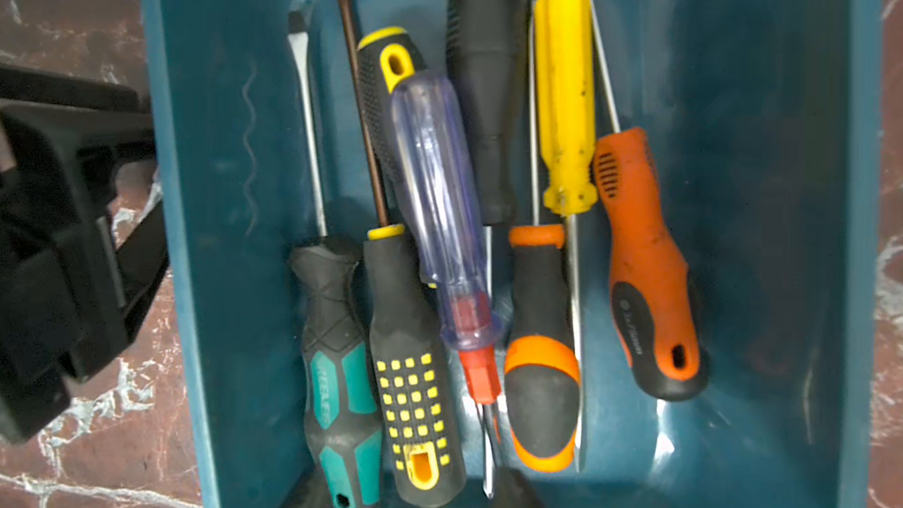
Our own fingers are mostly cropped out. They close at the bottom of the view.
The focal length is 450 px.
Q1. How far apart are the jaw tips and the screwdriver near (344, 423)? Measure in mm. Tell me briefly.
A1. Around 70 mm, I'd say.

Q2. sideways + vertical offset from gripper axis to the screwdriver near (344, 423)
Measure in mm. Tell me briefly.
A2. Shift 23 mm left and 40 mm down.

